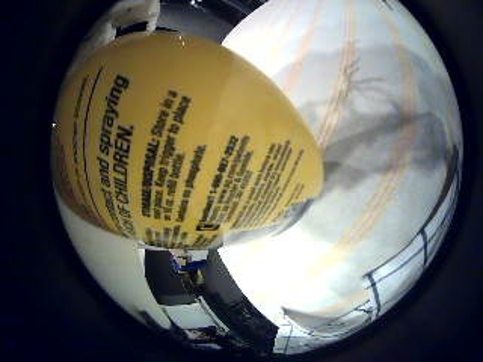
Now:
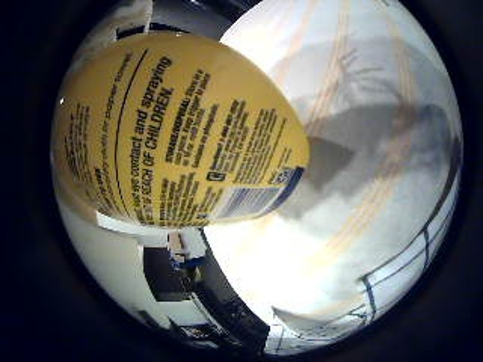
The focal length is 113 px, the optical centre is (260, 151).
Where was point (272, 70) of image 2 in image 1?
[279, 74]
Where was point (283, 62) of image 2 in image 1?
[288, 68]
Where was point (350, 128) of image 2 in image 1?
[356, 137]
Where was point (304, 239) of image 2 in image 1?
[312, 241]
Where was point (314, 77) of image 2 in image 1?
[320, 85]
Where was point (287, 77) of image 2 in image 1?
[293, 84]
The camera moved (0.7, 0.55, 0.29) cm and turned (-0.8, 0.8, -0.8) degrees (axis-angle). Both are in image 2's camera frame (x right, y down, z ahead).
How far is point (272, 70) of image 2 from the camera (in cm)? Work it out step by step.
Match in image 1: (279, 74)
Lens distortion: too large to triangulate
Depth by eye ≈ 13.7 cm
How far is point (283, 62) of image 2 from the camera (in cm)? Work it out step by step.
Match in image 1: (288, 68)
Lens distortion: too large to triangulate
Depth by eye ≈ 12.6 cm
